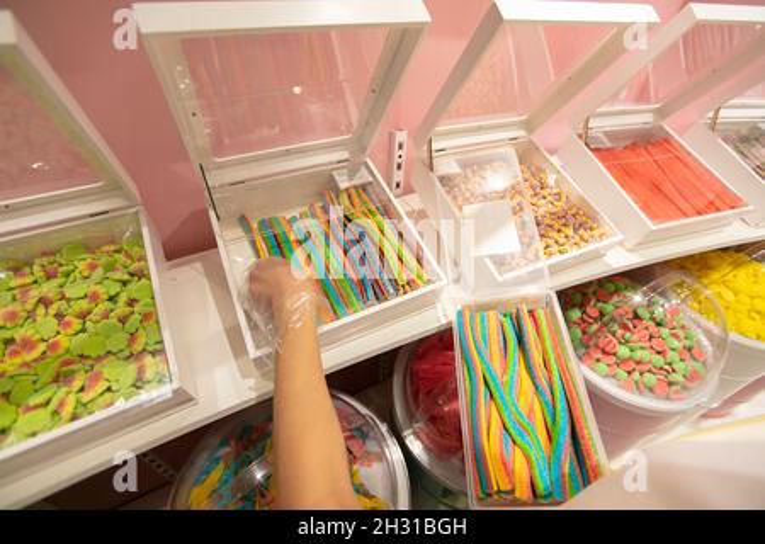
Query: How far is the candy bin at (x=252, y=463) from point (x=5, y=181) (mm)?
Result: About 430 millimeters
Query: Out of point (x=507, y=192) and point (x=16, y=199), which is closer in?
Result: Point (x=16, y=199)
Query: What is the distance between the camera and point (x=5, y=181) (mm)?
Result: About 438 millimeters
Query: When you look at this picture and think about how far things are from the camera, which would you say is nearer, point (x=534, y=157) or the candy bin at (x=252, y=463)?
Result: The candy bin at (x=252, y=463)
